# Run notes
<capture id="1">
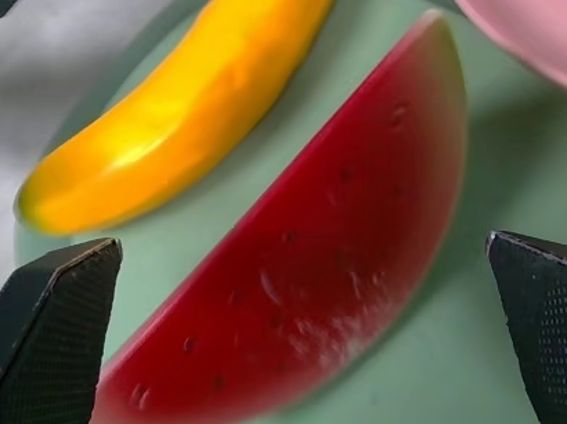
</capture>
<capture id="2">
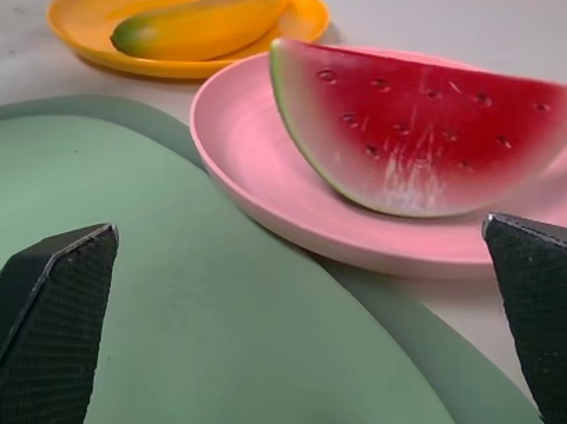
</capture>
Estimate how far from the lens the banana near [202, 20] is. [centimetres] roughly 34 cm
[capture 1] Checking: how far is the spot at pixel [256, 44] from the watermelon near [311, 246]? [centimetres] roughly 9 cm
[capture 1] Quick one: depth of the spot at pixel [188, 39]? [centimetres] roughly 19 cm
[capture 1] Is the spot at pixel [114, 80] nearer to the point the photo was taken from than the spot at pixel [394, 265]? no
